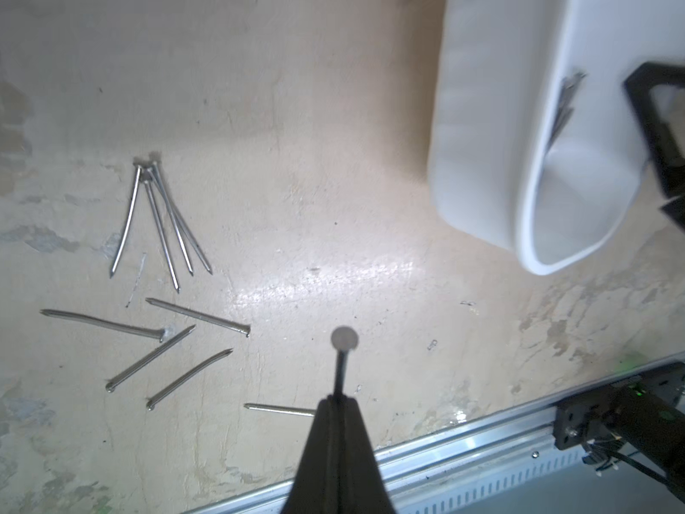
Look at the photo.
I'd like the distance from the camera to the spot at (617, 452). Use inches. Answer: 14.8 inches.
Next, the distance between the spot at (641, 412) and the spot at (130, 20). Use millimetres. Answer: 591 millimetres.
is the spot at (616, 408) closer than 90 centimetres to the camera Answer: Yes.
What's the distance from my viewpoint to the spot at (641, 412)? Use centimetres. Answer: 34.9 centimetres.
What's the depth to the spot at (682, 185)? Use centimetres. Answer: 17.3 centimetres.
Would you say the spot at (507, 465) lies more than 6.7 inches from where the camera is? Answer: Yes.
